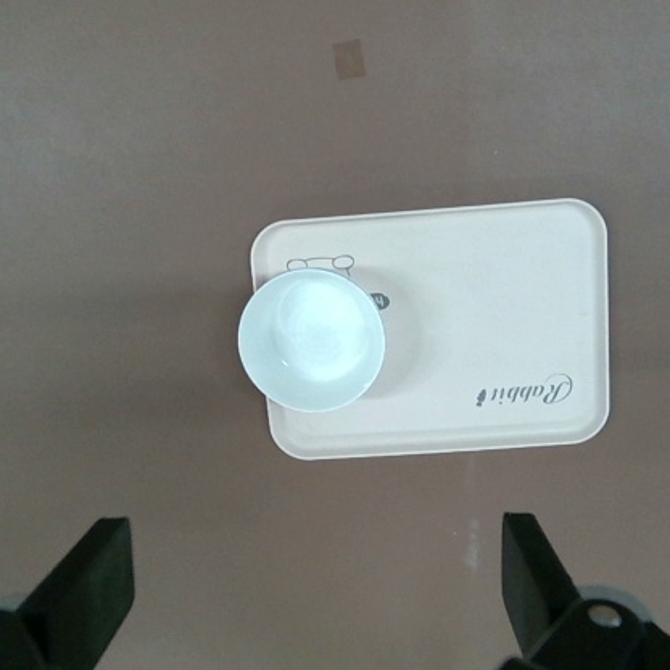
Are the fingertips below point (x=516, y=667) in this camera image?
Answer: no
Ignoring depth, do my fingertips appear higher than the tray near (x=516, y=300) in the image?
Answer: no
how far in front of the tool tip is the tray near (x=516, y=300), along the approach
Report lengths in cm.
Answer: 39 cm
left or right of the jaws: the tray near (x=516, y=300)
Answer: right
